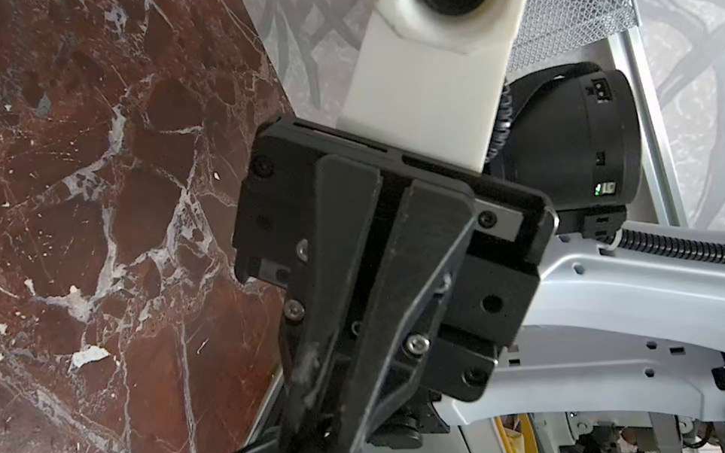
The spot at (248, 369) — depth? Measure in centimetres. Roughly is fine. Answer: The camera is 46 cm from the spot at (248, 369).
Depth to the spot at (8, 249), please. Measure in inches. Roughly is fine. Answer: It's 11 in away.
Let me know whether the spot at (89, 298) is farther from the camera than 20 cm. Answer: Yes.
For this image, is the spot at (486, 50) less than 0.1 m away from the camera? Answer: No.
